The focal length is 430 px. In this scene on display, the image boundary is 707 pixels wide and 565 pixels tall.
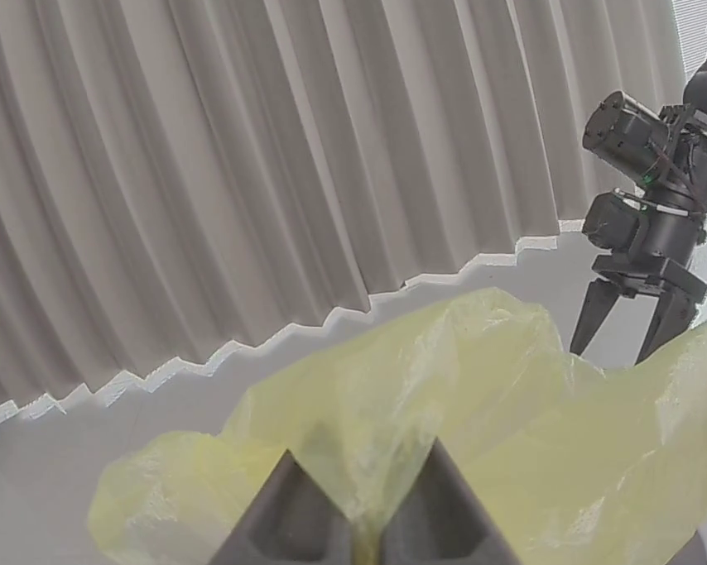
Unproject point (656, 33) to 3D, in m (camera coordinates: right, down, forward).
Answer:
(1.156, -0.858, 1.209)

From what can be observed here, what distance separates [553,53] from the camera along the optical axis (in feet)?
4.064

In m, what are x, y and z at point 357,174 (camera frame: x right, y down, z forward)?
(0.012, -0.351, 1.389)

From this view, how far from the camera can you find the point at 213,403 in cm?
139.3

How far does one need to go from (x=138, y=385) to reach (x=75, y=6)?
1352 millimetres

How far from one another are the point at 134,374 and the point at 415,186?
125.1cm

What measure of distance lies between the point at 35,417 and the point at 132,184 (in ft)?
3.567

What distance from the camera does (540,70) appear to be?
1.287m

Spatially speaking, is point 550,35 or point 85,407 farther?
point 85,407

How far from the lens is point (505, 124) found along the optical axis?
1.381m

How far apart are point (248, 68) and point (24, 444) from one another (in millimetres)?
1587

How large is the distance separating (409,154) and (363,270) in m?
0.456

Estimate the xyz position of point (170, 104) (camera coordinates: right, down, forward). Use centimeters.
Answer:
(-56.9, -52.3, 117.4)

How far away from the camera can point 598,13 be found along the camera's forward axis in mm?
1170

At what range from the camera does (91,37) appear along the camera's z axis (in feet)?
3.406

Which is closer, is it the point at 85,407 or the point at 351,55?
the point at 351,55

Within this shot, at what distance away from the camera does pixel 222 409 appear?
1.339 metres

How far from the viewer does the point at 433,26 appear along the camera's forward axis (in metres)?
1.201

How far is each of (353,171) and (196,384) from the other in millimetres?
929

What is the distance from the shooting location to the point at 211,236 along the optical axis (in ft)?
4.473

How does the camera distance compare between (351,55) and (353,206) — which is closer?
(351,55)
